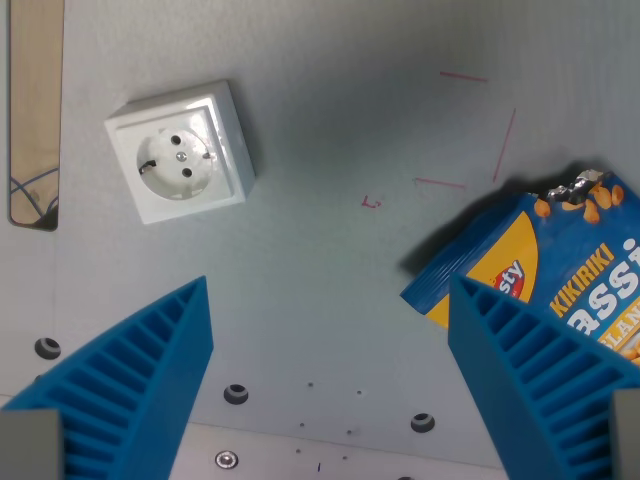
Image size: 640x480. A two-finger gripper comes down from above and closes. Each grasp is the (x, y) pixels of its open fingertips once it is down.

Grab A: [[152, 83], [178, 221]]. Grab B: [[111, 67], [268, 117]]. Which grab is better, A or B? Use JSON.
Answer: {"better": "A", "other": "slips"}

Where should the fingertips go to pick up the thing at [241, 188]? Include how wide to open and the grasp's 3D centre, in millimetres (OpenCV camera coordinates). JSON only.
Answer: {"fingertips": [[151, 79], [206, 216]], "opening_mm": 85, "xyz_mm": [-84, -55, 354]}

